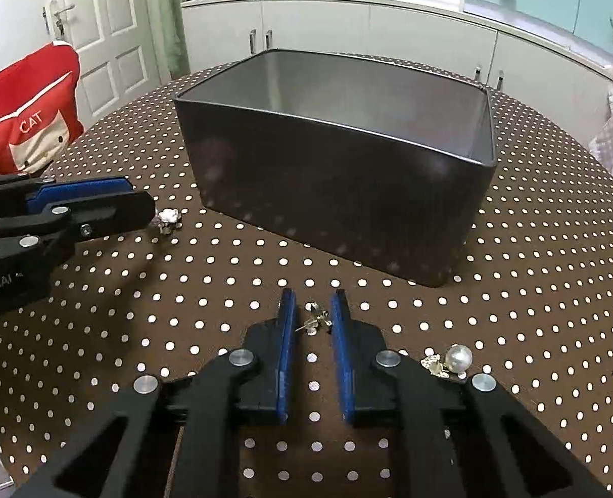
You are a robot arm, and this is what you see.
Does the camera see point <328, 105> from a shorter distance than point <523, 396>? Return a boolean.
false
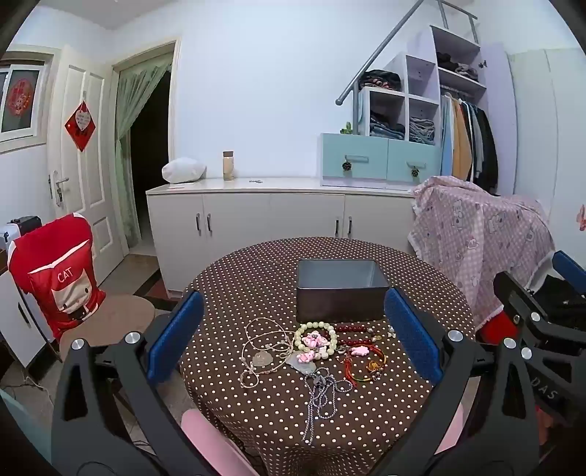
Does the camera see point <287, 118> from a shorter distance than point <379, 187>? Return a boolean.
false
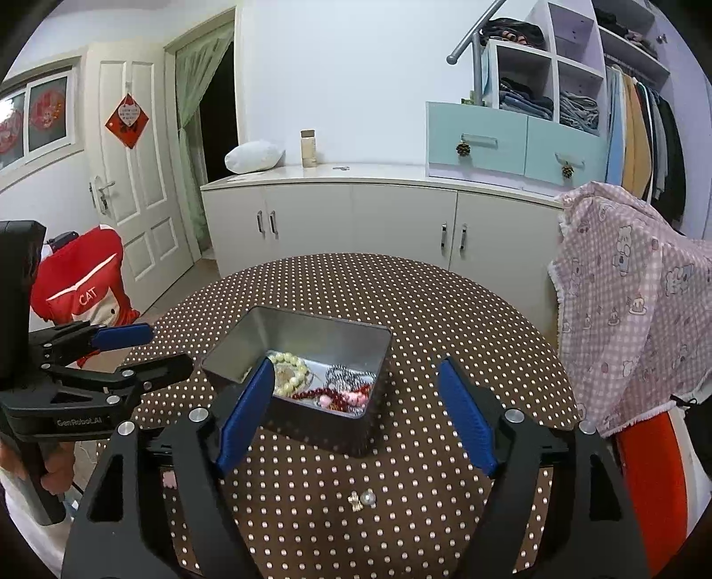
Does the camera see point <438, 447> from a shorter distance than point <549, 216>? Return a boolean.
true
